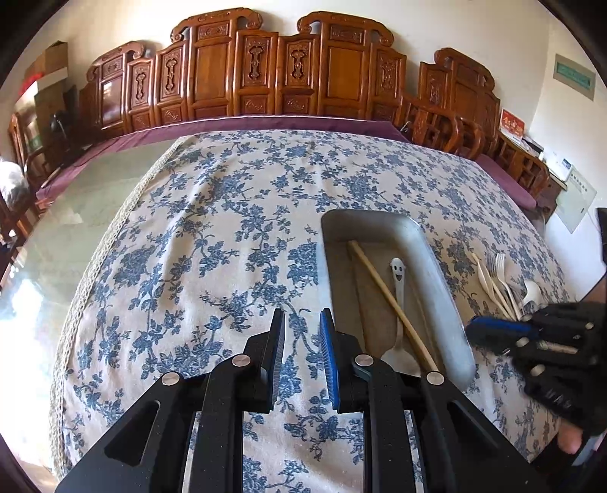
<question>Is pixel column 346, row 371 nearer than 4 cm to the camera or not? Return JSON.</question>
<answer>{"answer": false}</answer>
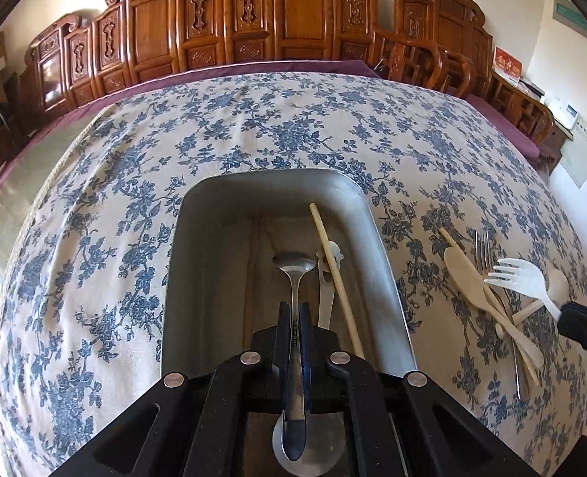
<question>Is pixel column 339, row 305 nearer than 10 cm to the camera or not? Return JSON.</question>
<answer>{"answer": false}</answer>
